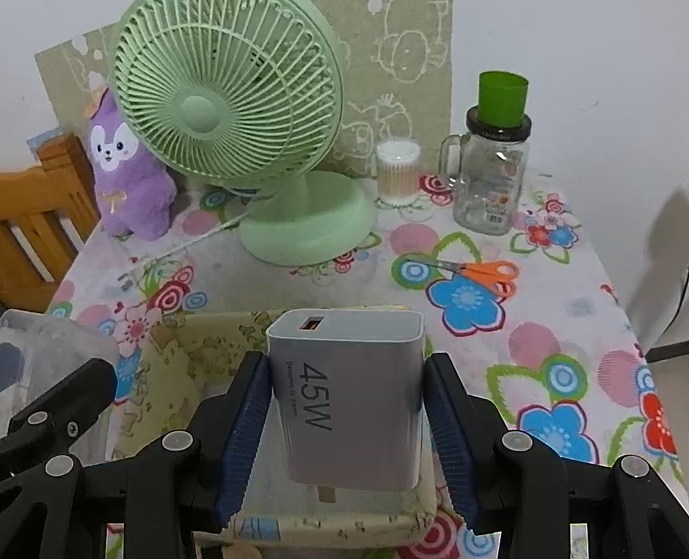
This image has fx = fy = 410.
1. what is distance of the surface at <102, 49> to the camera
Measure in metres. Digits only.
0.424
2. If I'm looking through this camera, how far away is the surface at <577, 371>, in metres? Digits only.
0.331
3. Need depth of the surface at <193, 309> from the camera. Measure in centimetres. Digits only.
43.0
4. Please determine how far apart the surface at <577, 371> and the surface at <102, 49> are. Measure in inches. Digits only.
27.2
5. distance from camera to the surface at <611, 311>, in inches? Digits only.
14.6
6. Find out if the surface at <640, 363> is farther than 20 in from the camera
no
